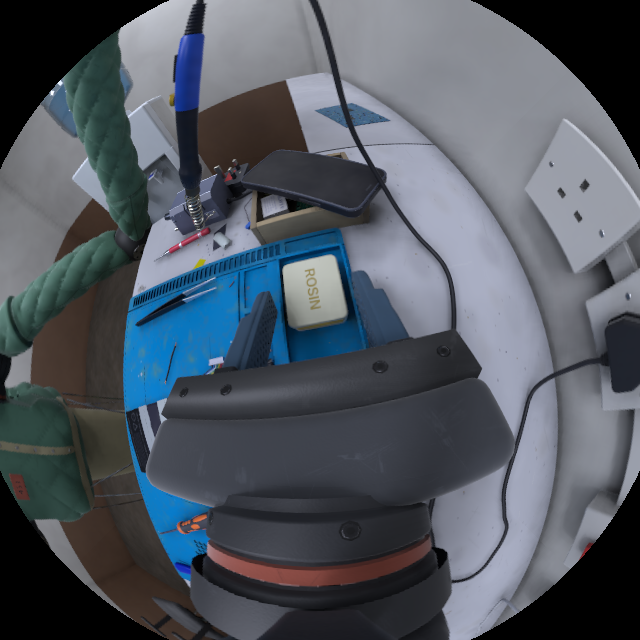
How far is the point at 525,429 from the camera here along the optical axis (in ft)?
0.364

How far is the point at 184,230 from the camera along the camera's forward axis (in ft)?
0.740

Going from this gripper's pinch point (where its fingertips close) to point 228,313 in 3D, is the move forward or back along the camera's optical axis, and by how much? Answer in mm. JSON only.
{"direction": "forward", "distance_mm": 31}

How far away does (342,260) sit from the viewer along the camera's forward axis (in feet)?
0.596

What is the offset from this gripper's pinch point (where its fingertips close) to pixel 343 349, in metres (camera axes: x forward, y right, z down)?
(0.009, 0.023, 0.042)

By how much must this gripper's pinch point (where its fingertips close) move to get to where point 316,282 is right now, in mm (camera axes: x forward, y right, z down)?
(6, 3, -9)

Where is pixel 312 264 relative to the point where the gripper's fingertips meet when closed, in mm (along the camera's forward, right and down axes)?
(12, -1, -24)

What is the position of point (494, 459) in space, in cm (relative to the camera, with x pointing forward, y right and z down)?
(2.9, 3.9, 3.1)

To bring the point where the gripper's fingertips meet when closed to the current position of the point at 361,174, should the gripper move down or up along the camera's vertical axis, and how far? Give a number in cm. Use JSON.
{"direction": "up", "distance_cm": 11.4}

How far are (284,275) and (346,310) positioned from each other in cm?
5.7

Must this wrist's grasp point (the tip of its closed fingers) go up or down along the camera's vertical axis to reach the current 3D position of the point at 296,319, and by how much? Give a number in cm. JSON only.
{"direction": "down", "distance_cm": 1.9}

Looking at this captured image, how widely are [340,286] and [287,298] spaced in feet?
0.133

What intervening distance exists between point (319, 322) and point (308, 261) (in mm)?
51

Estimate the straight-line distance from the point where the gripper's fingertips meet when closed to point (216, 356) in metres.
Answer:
0.103

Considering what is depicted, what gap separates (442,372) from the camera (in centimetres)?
5.2

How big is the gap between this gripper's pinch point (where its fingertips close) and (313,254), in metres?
0.054

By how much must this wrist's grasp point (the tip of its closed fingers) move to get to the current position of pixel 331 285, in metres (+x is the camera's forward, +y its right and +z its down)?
(0.004, 0.014, -0.006)

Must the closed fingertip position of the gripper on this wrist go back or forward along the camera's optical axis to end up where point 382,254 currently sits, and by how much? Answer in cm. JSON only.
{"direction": "forward", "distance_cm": 2.8}

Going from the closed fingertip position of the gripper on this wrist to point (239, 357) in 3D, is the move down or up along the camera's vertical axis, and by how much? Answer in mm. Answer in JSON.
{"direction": "down", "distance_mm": 37}

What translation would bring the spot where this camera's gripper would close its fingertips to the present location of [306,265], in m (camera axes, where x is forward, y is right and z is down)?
(0.012, -0.005, -0.023)
